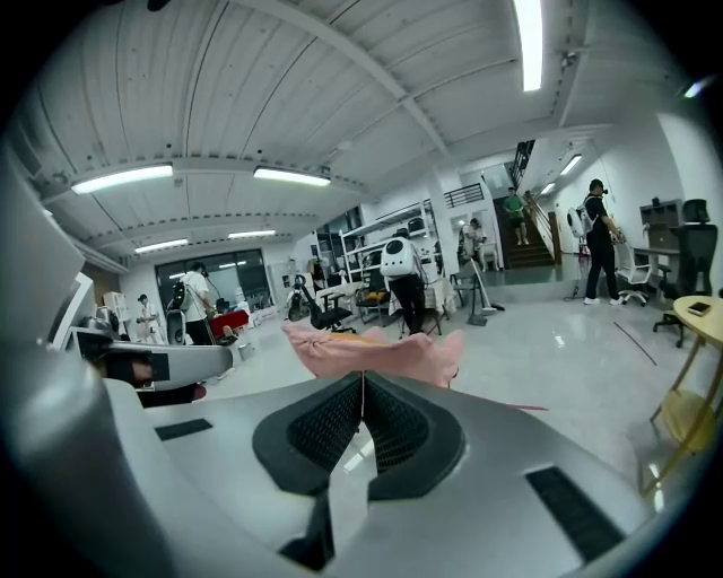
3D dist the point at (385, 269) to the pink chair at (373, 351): 1.3 m
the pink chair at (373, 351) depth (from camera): 0.4 m
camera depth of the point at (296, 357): 2.3 m
